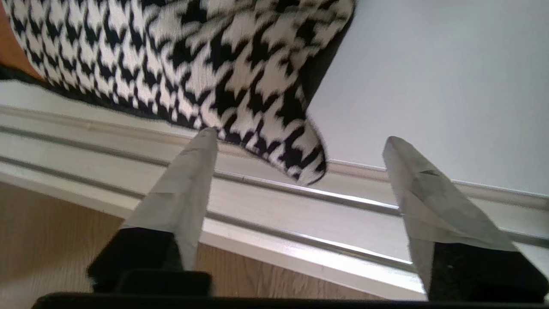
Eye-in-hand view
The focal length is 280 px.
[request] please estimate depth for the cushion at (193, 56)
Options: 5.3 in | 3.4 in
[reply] 5.3 in
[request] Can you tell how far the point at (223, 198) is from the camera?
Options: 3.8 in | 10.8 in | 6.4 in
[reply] 10.8 in
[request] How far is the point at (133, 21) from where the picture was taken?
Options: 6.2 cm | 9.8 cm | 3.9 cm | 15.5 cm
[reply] 15.5 cm
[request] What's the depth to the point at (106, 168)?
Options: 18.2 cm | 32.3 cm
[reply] 32.3 cm
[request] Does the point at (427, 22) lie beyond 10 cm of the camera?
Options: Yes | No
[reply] Yes
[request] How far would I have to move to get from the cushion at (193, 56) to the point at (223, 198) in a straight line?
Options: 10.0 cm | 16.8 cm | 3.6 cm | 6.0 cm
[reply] 16.8 cm
